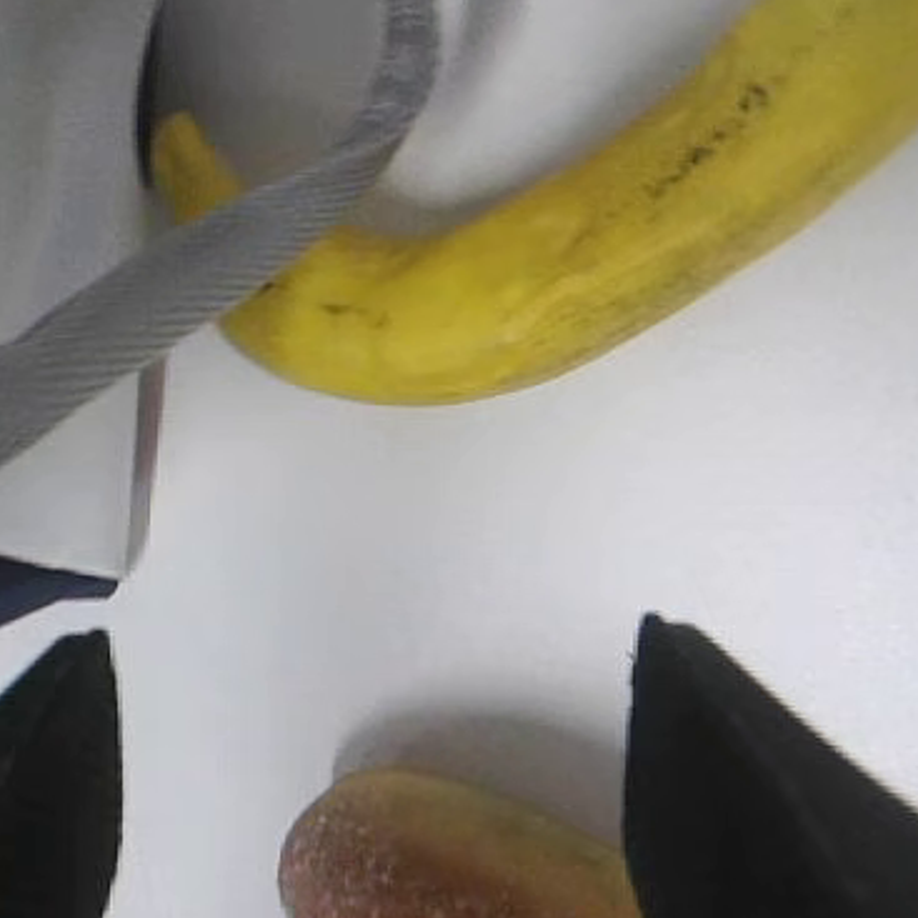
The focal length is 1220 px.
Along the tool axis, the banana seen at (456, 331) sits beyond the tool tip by 16.7 cm.
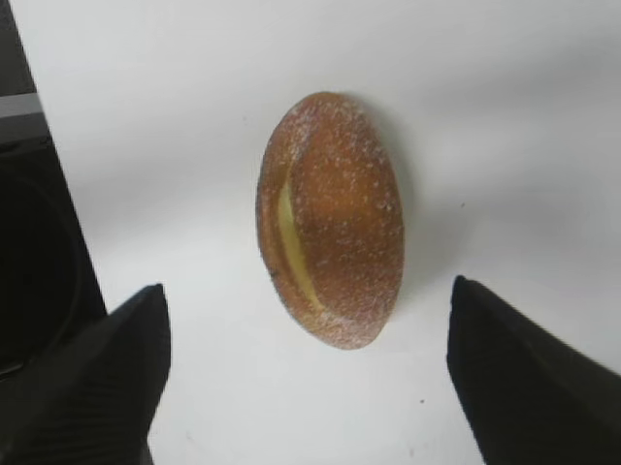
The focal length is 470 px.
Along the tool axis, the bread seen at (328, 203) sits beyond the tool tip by 7.6 cm.
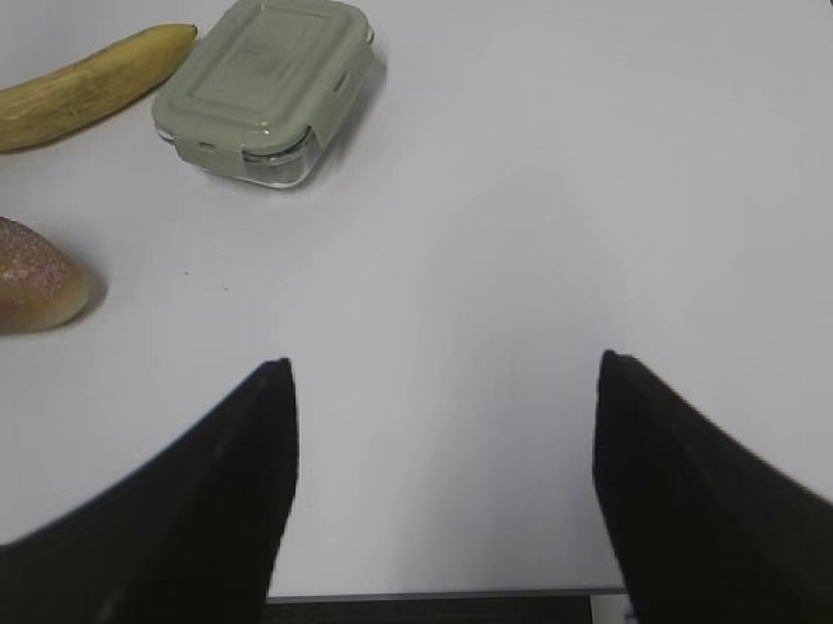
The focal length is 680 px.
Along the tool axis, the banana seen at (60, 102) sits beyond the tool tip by 36.9 cm.
